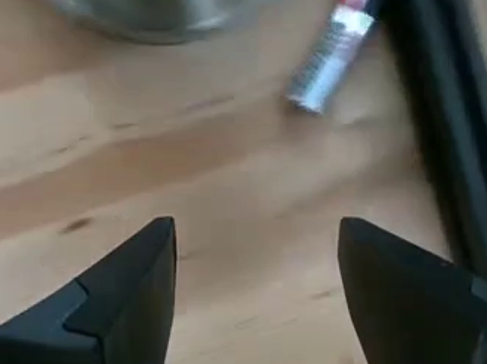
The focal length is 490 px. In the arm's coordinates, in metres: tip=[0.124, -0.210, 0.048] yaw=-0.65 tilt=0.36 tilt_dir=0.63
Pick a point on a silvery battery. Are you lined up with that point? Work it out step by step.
Silvery battery: at (351, 21)
Spot straight below the gripper: (231, 203)
Offset right in the picture ~ 0.040 m
Offset up in the picture ~ 0.063 m
Picture right, in the arm's axes = (cos(yaw), sin(yaw)) = (cos(-0.65), sin(-0.65)) = (0.796, -0.605)
Picture up, in the arm's axes = (-sin(yaw), cos(yaw)) = (0.605, 0.796)
Move = offset right * picture right + offset up * picture up = 0.040 * (0.796, -0.605) + 0.063 * (0.605, 0.796) = (0.070, 0.026) m
Target = tip + move = (0.124, -0.210) + (0.070, 0.026) = (0.194, -0.184) m
Length of the move = sqrt(0.070**2 + 0.026**2) = 0.075 m
Lined up (within 0.02 m)? 0.075 >= 0.02, so no
